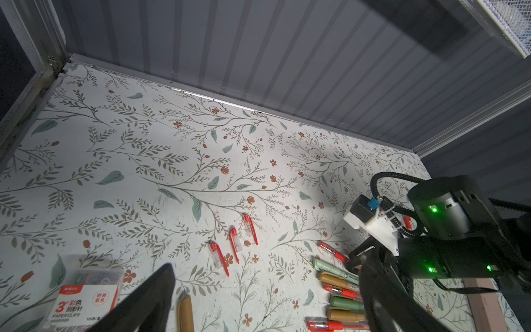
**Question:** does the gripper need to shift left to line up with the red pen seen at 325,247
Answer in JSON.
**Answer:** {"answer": false}

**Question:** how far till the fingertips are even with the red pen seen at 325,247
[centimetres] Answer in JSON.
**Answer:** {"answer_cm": 20.1}

